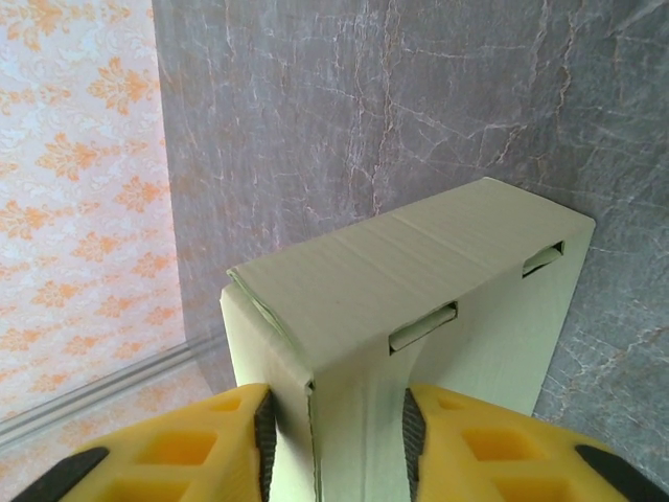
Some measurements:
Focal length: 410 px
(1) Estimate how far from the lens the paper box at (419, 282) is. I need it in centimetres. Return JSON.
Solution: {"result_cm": 9.4}
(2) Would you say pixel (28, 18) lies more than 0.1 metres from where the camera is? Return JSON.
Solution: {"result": true}
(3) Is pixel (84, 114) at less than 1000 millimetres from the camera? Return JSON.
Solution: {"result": true}
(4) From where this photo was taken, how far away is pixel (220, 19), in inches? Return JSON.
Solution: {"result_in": 10.6}
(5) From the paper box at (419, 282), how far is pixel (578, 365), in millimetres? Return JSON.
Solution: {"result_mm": 87}
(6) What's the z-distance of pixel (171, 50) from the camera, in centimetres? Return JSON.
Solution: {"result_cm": 35.7}
